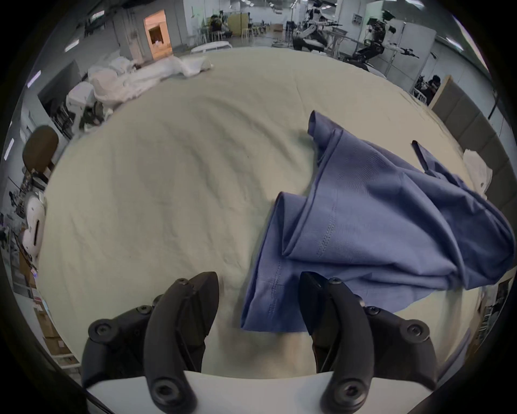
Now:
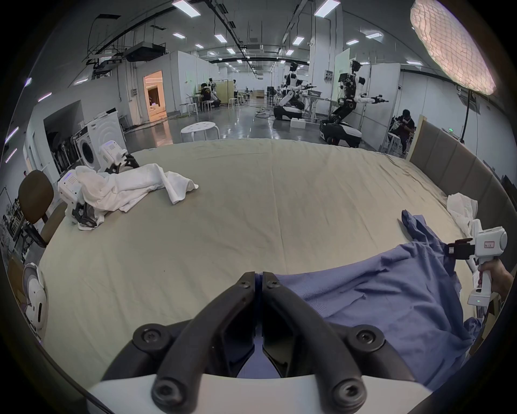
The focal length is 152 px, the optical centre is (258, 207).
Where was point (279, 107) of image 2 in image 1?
[299, 39]
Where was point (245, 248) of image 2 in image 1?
[258, 89]
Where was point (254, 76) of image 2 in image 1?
[272, 10]
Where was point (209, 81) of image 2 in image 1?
[219, 13]
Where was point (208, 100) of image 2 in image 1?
[218, 31]
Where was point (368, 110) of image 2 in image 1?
[396, 61]
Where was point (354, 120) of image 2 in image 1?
[381, 66]
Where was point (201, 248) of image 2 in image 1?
[212, 91]
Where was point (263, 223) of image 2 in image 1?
[277, 80]
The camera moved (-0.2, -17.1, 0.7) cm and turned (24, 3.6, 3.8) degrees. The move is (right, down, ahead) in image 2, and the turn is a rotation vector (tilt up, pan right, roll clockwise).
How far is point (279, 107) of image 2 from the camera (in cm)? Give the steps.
In image 1: (299, 39)
Lens distortion: too large to triangulate
Estimated depth ≈ 313.5 cm
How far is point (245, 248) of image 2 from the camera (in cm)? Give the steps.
In image 1: (258, 89)
Lens distortion: too large to triangulate
Estimated depth ≈ 26.5 cm
